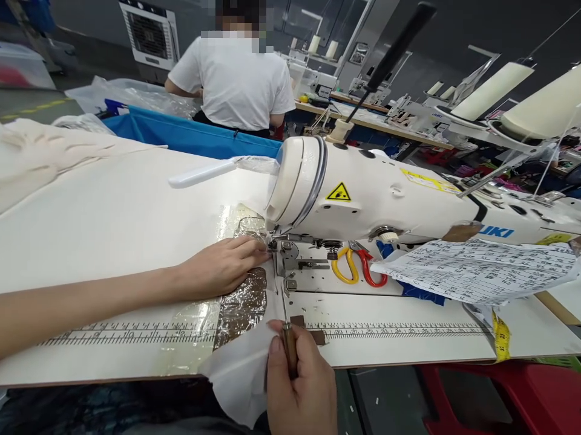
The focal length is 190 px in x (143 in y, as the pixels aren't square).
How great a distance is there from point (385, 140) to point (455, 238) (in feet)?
6.434

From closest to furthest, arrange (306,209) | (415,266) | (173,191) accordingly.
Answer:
(306,209) < (415,266) < (173,191)

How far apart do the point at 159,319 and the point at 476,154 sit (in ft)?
16.481

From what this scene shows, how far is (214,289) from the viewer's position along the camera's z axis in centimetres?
23.8

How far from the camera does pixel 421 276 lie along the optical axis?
0.965 feet

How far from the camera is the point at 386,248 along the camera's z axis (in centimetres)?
42.1

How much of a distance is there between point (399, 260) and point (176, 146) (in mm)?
831

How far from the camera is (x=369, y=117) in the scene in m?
1.433

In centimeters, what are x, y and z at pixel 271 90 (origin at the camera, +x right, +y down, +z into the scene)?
(-8.2, -72.1, 82.1)

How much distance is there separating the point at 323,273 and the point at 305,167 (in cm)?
26.8

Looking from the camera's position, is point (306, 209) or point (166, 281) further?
point (166, 281)

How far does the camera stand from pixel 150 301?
0.204m

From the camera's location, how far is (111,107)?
23.88 inches

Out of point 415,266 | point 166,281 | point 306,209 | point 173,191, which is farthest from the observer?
point 173,191

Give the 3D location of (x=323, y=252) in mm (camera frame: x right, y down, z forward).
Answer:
(62, 89, 374)

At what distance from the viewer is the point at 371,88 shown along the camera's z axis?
0.140 meters

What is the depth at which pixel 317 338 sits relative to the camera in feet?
0.840

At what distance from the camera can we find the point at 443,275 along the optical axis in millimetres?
280

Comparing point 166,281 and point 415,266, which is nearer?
point 166,281

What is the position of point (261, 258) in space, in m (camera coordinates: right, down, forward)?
(-0.047, 0.084, 0.301)

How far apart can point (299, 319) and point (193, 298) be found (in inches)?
5.82

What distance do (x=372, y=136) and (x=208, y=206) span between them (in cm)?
196.4
